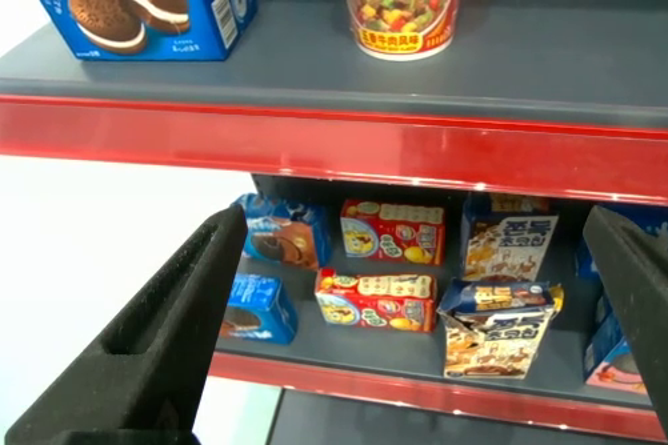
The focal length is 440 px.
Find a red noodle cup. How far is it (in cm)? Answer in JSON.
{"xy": [403, 28], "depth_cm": 24.7}
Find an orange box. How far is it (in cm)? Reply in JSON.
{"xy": [364, 300], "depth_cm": 53.2}
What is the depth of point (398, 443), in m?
0.824
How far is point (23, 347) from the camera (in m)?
1.129
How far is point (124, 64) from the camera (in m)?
0.276
